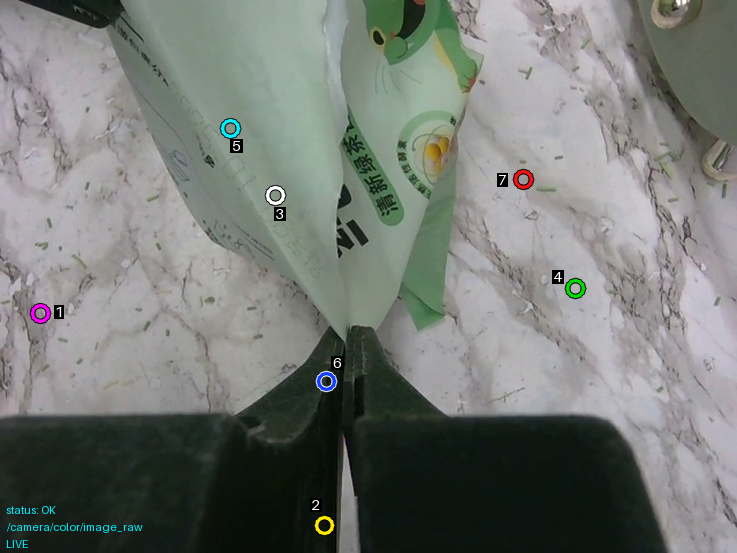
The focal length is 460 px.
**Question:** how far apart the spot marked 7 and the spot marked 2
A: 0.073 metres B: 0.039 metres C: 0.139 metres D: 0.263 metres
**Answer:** D

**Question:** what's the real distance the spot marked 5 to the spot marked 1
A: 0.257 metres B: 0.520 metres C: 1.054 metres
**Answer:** A

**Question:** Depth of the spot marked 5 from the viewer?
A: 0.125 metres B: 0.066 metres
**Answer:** A

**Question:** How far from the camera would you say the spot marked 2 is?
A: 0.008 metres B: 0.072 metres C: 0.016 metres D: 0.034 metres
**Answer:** B

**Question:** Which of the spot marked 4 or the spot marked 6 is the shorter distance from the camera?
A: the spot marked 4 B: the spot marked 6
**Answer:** B

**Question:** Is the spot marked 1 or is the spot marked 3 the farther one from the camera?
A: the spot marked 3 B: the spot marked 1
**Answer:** B

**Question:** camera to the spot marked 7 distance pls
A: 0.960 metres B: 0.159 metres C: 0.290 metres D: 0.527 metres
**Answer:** C

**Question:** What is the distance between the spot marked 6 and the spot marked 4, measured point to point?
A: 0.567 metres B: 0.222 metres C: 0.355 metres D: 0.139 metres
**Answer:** B

